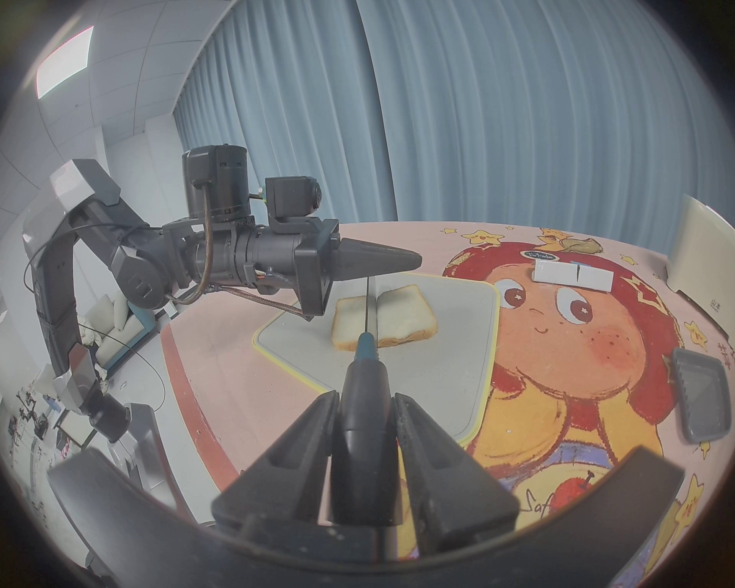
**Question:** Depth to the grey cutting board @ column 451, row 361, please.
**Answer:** Somewhere near 152 millimeters.

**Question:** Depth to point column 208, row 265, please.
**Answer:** Somewhere near 125 millimeters.

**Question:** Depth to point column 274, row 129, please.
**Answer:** Somewhere near 1031 millimeters.

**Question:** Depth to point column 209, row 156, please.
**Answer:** Somewhere near 101 millimeters.

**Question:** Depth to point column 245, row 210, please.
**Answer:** Somewhere near 145 millimeters.

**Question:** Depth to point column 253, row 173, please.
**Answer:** Somewhere near 1349 millimeters.

